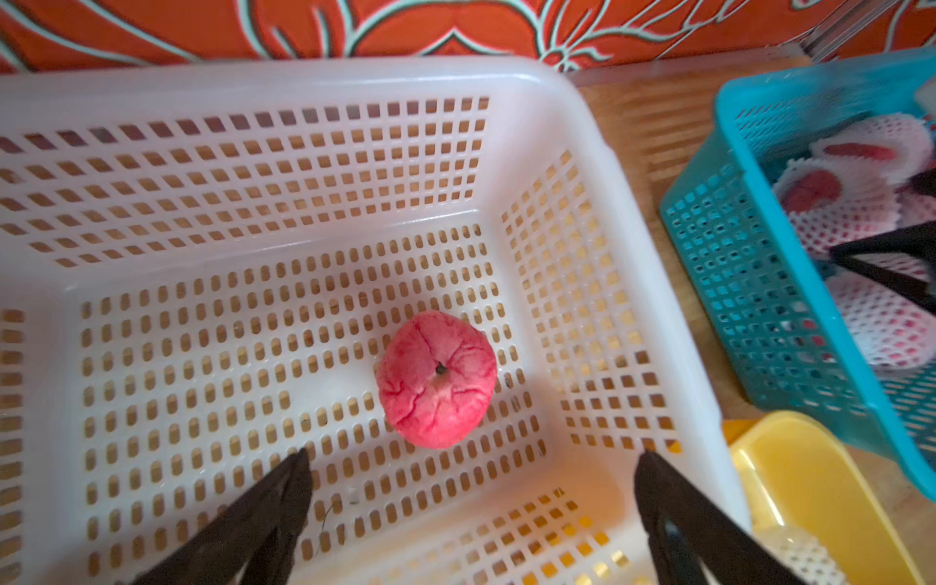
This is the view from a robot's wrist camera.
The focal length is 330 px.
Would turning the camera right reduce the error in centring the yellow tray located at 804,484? Yes
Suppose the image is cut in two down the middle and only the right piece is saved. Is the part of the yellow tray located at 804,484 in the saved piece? Yes
